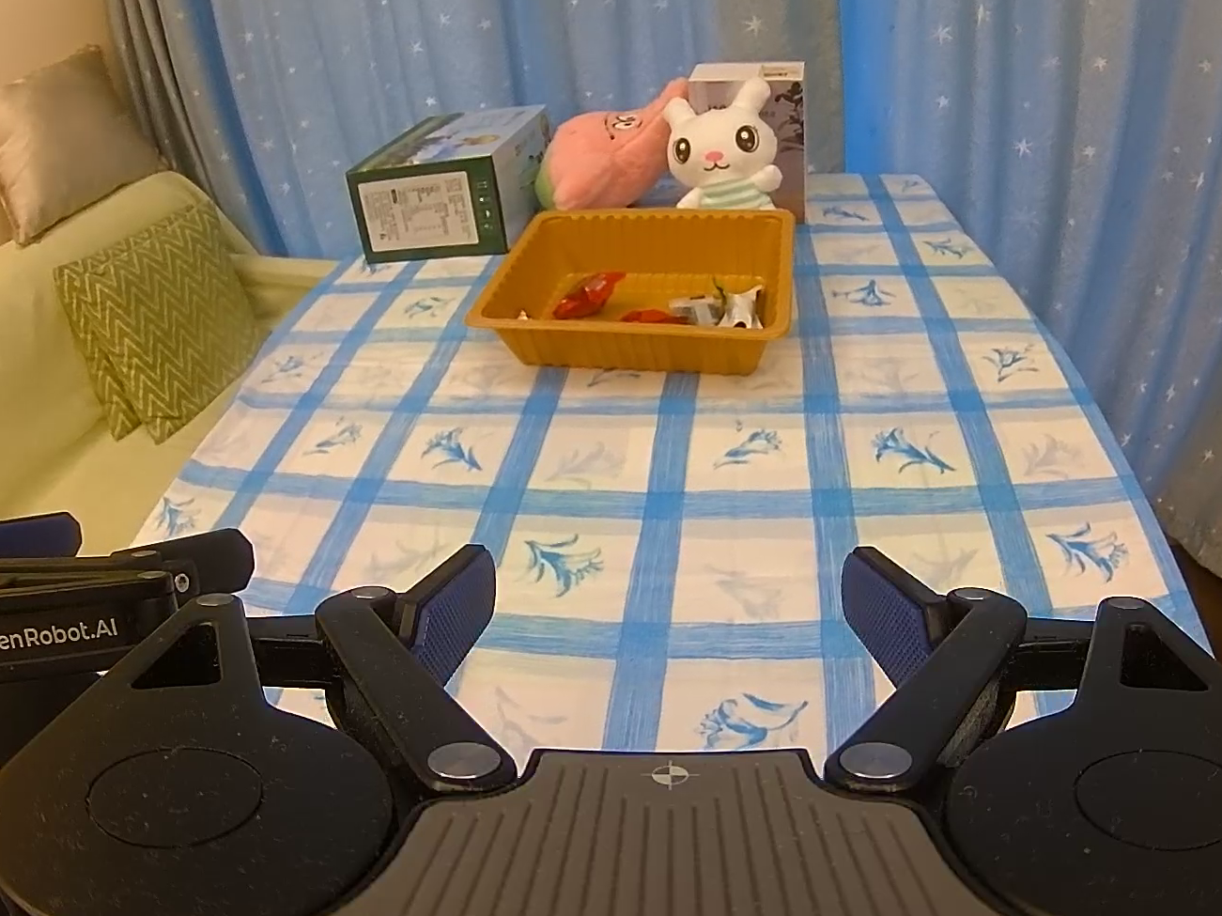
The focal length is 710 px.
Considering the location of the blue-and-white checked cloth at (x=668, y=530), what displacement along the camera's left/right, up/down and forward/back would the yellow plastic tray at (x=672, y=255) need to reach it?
5 mm left, 233 mm down, 256 mm back
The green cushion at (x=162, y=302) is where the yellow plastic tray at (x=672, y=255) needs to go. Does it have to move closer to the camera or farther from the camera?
Farther
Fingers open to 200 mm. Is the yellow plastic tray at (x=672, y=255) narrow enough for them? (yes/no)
No
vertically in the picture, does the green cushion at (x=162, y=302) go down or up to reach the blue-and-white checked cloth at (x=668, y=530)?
Down
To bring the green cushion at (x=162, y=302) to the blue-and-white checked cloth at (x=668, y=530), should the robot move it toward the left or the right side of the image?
Right
